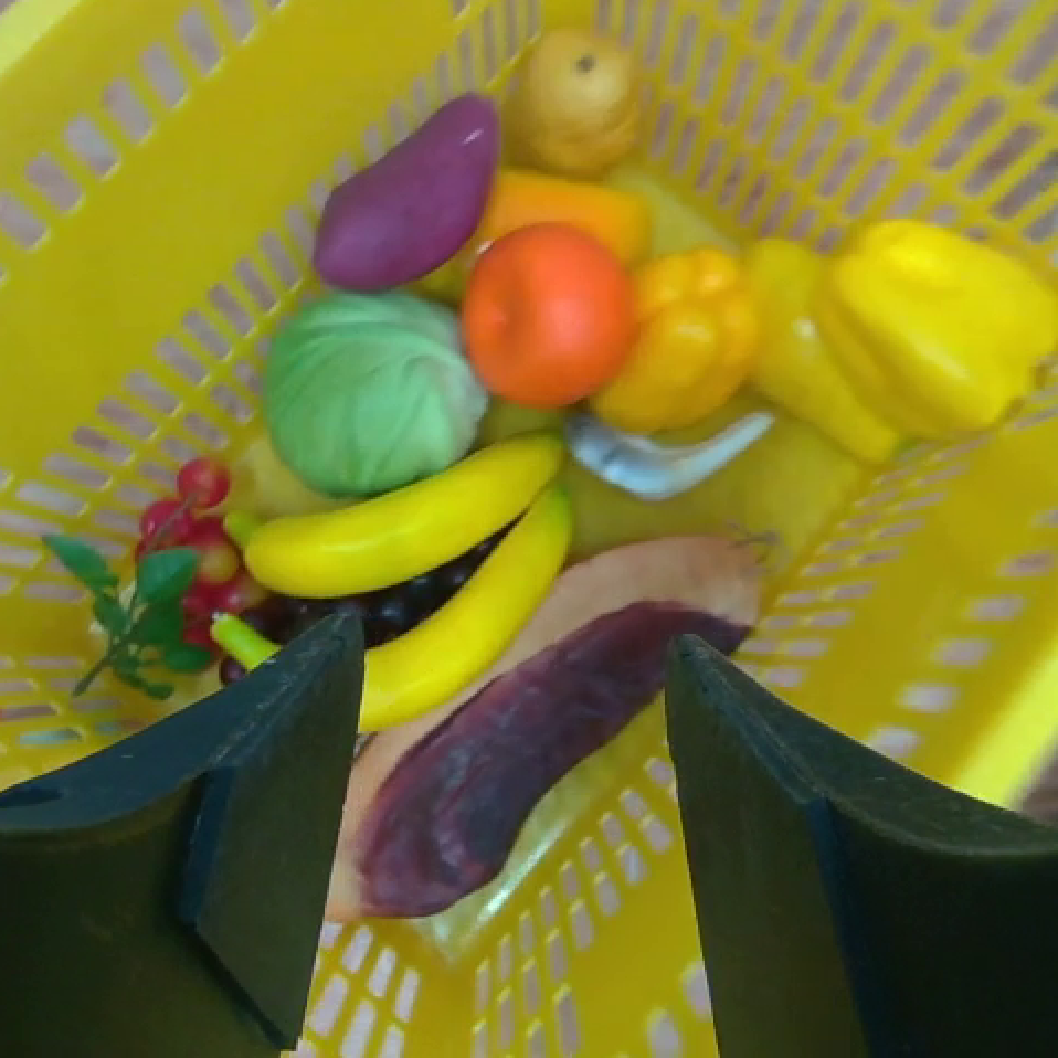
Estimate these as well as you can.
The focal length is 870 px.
1. Say the depth of the yellow-orange pepper at pixel 694,350. (Unit: millimetres) Format: JSON
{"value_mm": 362}
2. How big is the yellow-orange pepper at pixel 694,350 along its longest side? (Unit: millimetres) Format: JSON
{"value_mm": 82}
3. I'd like to know the distance between the yellow basket at pixel 47,263 and the yellow-orange pepper at pixel 694,350. (Unit: millimetres) Format: JSON
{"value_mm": 242}
4. Depth to the yellow basket, please. (Unit: millimetres) Format: JSON
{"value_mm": 276}
